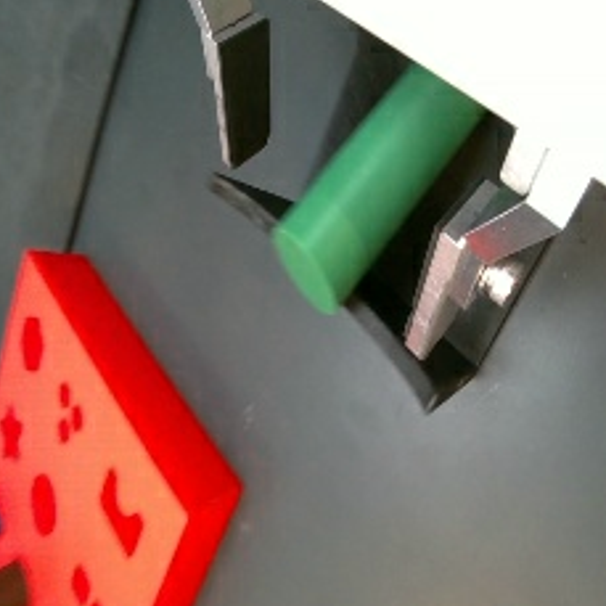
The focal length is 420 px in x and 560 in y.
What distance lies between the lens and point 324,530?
0.24m

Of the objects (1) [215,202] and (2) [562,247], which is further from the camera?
(1) [215,202]

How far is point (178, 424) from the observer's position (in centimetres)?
28.2

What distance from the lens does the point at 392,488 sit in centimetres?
21.8

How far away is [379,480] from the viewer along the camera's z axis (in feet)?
0.73

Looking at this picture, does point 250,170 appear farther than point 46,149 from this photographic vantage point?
No

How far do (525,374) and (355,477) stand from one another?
9.6 cm

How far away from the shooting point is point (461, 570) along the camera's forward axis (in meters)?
0.20

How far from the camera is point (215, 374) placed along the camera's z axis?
0.29 metres

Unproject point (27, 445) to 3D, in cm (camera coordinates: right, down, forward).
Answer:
(-22.4, 8.7, 33.0)

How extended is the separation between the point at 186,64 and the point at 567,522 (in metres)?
0.31

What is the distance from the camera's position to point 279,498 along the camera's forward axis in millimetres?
257

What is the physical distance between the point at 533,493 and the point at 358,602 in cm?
10.4

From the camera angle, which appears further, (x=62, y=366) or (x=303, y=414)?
(x=62, y=366)

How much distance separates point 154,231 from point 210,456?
13.8cm

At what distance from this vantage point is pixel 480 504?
7.67 inches

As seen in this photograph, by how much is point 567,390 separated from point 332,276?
114 mm

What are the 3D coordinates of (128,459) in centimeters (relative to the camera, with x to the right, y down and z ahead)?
(-11.0, 7.4, 25.9)

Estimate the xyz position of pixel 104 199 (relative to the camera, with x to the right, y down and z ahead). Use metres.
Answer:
(-0.173, -0.067, 0.358)

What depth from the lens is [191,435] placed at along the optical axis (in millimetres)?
281

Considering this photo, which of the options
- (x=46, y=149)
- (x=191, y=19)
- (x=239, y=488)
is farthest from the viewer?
(x=46, y=149)

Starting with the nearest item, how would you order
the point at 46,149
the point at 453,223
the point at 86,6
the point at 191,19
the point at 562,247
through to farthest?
1. the point at 453,223
2. the point at 562,247
3. the point at 191,19
4. the point at 86,6
5. the point at 46,149

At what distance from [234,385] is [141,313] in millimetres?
104
